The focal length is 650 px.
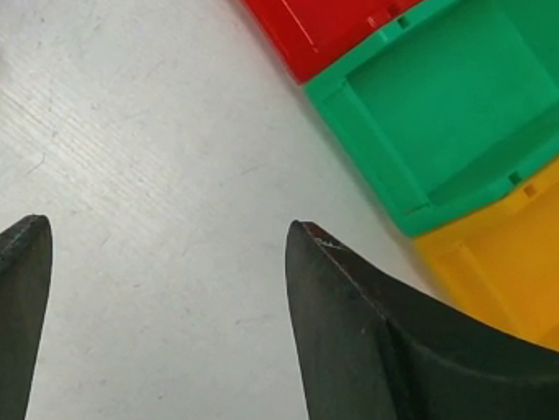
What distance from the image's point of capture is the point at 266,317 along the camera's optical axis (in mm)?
439

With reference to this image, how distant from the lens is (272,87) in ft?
1.484

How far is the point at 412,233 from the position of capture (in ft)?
1.412

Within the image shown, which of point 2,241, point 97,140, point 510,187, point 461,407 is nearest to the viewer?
point 461,407

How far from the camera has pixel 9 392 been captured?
11.1cm

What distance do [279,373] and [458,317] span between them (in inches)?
13.97

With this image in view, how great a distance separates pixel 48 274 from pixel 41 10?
1.096ft

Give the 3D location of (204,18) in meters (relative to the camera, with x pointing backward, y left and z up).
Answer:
(-0.445, 0.053, 0.135)

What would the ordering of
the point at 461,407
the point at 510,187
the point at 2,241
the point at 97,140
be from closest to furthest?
the point at 461,407
the point at 2,241
the point at 510,187
the point at 97,140

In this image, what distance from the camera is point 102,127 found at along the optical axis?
42.4cm

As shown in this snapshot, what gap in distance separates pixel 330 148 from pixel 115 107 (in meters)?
0.151

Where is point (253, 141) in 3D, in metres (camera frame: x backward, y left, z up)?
(-0.446, 0.019, 0.047)

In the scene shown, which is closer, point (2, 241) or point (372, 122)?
point (2, 241)

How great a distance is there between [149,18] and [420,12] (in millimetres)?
180

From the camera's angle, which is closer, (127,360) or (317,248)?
(317,248)

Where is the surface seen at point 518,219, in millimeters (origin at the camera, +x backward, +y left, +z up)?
(-473, -162, -5)

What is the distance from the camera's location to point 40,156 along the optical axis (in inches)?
16.27

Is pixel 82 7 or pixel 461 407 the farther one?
pixel 82 7

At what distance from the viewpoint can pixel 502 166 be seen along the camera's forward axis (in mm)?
416

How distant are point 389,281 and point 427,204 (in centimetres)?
32.0

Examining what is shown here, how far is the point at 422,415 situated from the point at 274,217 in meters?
0.371

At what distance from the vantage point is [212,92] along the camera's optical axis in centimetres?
44.2

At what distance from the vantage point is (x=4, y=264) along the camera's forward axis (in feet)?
0.348
